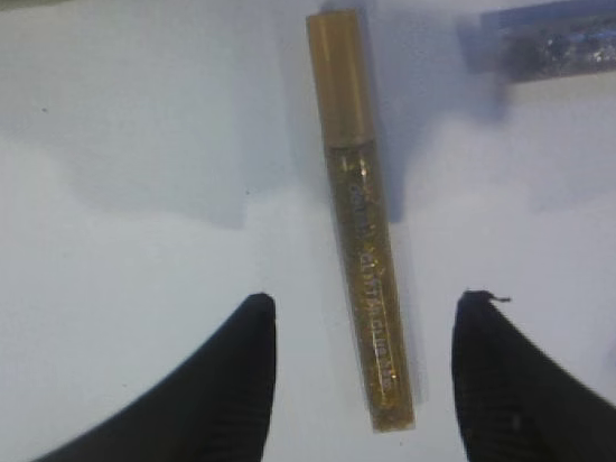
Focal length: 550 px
[request] Would the gold glue stick go between two walls 3 cm apart? Return a boolean.
[reply] true
[request] Find the distance between the gold glue stick and the camera. Measure in cm. Just the number.
[reply] 15.0
